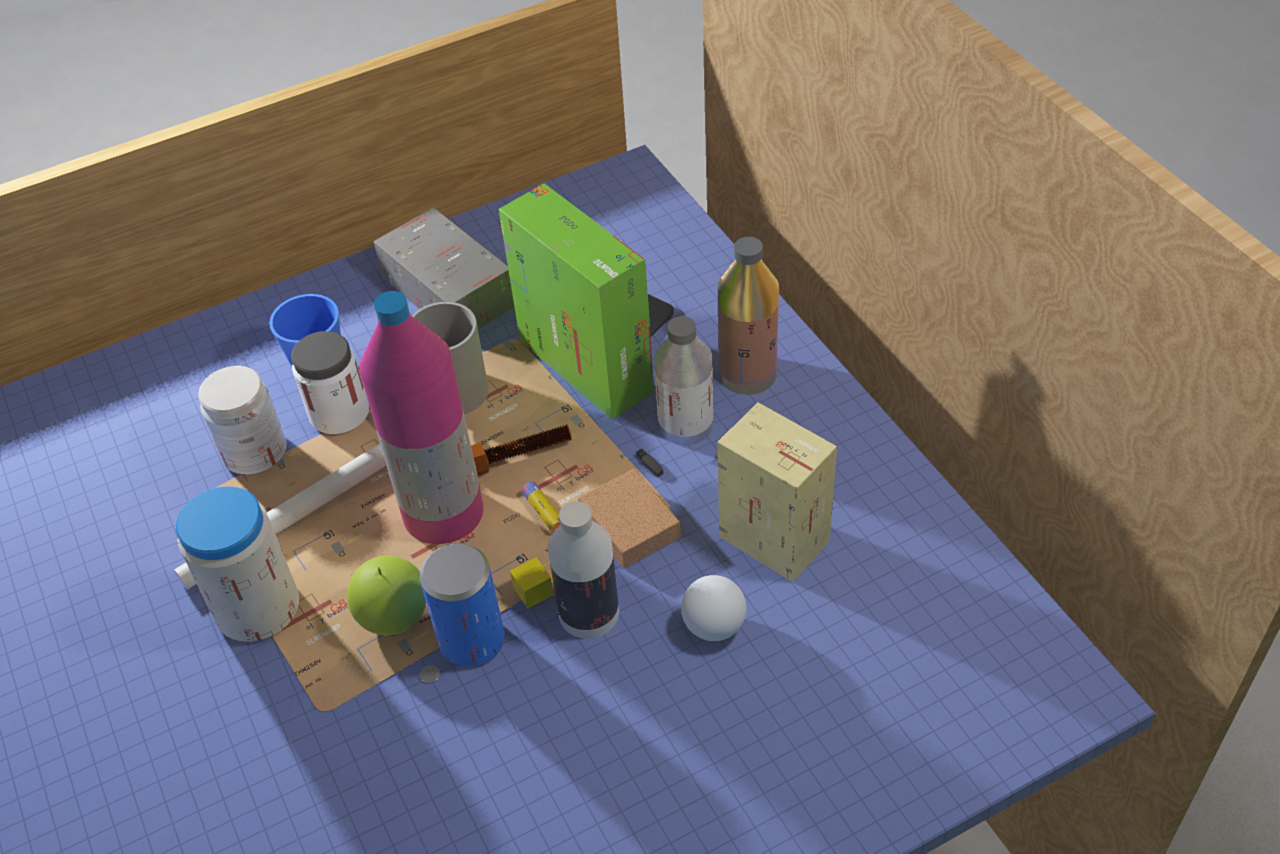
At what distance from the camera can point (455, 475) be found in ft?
4.77

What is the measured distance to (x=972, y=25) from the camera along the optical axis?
4.503ft

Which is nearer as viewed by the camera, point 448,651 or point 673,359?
point 448,651

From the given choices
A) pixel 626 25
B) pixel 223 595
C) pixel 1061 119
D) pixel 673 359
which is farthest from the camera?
pixel 626 25

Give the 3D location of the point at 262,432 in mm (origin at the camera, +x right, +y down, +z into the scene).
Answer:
(-409, 6, 1556)

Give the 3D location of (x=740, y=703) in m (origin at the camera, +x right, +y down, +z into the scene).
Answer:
(0.096, 0.265, 1.375)

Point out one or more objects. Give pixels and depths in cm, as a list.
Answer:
- plug [650,463]: 156.6 cm
- box [579,299]: 152.0 cm

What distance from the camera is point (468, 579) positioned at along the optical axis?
1337 mm

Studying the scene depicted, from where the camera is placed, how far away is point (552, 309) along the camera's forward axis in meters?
1.59

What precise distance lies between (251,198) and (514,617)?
0.69m

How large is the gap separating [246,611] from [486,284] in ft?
1.63

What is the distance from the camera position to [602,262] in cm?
149.3

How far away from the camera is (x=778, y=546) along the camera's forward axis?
1.44m

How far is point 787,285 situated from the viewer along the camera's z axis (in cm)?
196.1

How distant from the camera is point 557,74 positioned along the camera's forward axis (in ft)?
6.25

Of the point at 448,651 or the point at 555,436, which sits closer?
the point at 448,651

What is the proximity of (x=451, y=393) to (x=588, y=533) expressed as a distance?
193 millimetres

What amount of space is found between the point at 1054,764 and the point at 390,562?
2.159 feet
